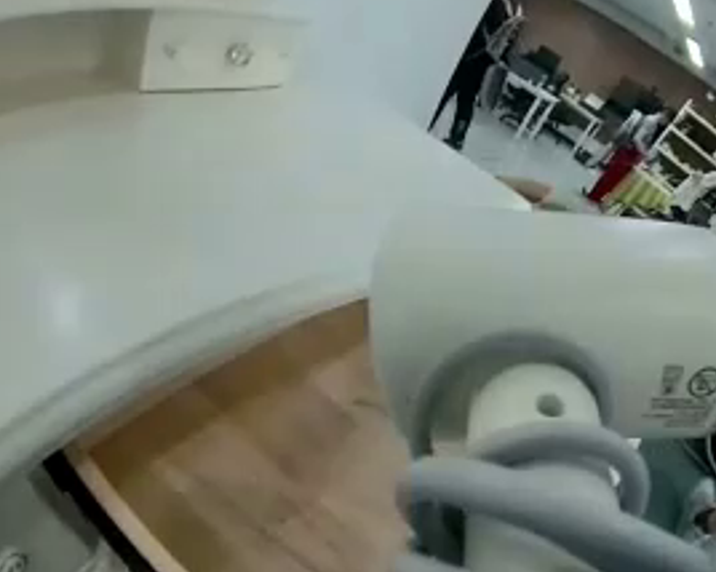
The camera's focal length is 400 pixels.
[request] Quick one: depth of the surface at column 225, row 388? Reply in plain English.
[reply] Roughly 13.4in.
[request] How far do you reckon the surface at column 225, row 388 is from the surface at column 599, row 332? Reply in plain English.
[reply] Straight line: 12.0in.
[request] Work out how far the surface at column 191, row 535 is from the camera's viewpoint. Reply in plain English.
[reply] It's about 9.6in away.
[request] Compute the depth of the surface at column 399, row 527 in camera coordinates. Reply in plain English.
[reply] Roughly 10.1in.
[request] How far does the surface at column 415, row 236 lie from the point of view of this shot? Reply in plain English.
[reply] Around 4.8in.
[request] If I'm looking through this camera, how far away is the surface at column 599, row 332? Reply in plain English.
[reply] Around 3.8in.
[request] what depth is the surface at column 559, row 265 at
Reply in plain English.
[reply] Around 4.2in.
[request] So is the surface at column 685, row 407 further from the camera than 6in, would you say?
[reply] No
